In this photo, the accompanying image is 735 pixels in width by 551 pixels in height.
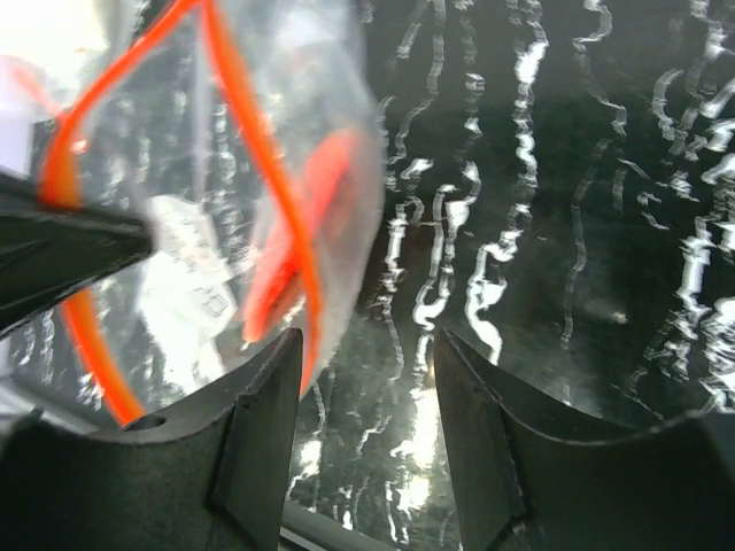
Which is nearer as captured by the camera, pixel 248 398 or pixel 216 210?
pixel 248 398

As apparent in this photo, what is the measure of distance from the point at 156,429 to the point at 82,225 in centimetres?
12.0

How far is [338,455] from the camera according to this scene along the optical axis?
0.363 metres

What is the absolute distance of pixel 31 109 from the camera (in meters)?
0.648

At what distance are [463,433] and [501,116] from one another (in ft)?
0.862

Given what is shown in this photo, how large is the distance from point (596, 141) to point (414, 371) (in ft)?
0.644

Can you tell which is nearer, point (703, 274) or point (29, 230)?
point (29, 230)

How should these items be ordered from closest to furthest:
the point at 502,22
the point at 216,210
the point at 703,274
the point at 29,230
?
the point at 29,230 → the point at 703,274 → the point at 502,22 → the point at 216,210

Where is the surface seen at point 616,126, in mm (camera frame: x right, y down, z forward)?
(150, -94, 273)

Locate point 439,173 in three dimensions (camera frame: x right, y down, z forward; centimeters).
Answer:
(4.9, -7.8, 33.0)

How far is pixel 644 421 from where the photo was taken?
25.8cm

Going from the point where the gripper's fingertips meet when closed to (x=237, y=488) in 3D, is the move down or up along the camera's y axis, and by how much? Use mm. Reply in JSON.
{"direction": "down", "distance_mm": 17}

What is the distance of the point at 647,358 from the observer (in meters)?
0.259

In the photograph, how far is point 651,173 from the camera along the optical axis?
0.262m

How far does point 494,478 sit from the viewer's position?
0.078 m

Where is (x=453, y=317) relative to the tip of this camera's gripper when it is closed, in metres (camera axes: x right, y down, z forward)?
(0.059, 0.007, 0.171)

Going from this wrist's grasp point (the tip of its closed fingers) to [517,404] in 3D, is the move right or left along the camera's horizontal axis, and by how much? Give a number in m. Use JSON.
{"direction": "right", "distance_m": 0.029}

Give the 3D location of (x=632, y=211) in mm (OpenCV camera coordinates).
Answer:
(155, -41, 266)

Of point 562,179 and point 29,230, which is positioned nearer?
point 29,230

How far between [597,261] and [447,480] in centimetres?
18.0

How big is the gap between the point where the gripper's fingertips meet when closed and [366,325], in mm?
207

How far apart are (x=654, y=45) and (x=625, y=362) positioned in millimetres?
190

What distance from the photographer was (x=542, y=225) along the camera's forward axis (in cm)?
29.2

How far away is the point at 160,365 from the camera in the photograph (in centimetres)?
48.4

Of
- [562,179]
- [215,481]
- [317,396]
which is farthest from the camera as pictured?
[317,396]

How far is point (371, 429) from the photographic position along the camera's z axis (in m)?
0.349

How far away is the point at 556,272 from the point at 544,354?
0.173 ft
